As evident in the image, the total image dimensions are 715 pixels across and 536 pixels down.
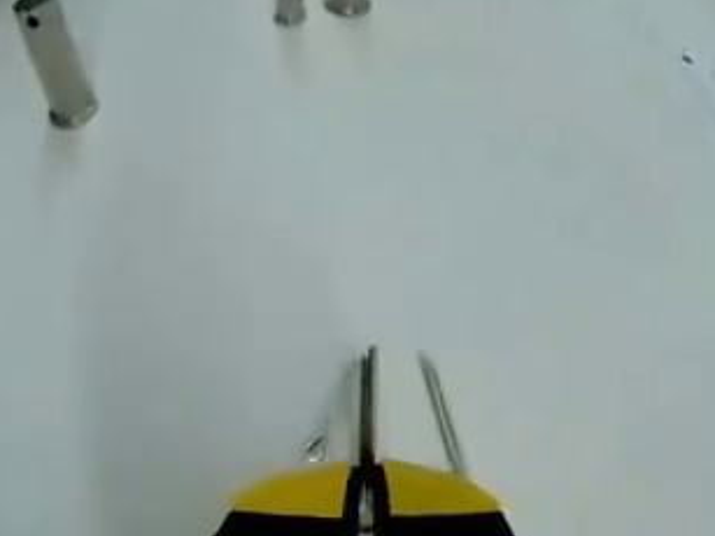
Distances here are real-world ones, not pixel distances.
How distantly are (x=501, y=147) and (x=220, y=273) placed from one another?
5.32 inches

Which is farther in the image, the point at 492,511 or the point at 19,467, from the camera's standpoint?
the point at 19,467

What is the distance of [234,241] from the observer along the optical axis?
17.5cm

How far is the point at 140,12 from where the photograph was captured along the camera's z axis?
233 mm

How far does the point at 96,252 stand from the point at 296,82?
0.389ft

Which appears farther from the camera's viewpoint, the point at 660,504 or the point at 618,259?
the point at 618,259

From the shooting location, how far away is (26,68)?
20.5cm

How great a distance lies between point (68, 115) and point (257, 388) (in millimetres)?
148

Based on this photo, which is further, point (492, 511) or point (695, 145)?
point (695, 145)

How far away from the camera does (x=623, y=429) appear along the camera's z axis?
15.8 centimetres

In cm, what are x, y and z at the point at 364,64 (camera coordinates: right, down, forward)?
(0.4, -10.0, 22.8)

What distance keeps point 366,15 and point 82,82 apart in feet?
0.513

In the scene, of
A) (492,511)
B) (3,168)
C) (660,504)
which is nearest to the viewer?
(492,511)

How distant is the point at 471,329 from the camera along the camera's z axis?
0.558 ft

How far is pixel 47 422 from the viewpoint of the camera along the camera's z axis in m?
0.134

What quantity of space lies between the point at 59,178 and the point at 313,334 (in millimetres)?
126

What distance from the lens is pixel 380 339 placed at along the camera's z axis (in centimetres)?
16.4

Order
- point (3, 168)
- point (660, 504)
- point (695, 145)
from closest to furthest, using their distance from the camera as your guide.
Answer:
point (660, 504), point (3, 168), point (695, 145)

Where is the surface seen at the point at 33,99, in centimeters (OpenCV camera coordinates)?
(-16.1, -8.2, 19.6)

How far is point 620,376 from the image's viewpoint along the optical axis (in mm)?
168

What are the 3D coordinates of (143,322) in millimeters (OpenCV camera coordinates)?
(-72, 19, 155)

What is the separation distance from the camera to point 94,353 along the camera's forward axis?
0.485 ft

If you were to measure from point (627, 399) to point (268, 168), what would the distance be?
0.550 feet
